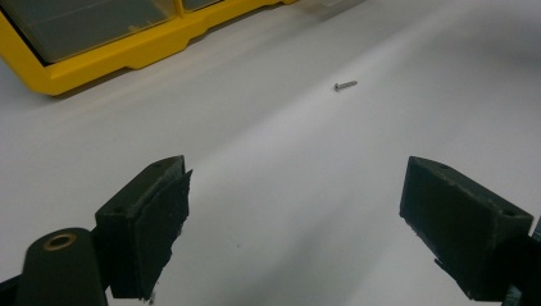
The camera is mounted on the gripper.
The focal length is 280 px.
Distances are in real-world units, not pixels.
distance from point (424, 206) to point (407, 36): 29.0 cm
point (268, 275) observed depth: 16.6 cm
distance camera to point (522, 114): 25.1 cm
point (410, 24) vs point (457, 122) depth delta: 8.2 cm
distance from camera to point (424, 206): 8.5 cm
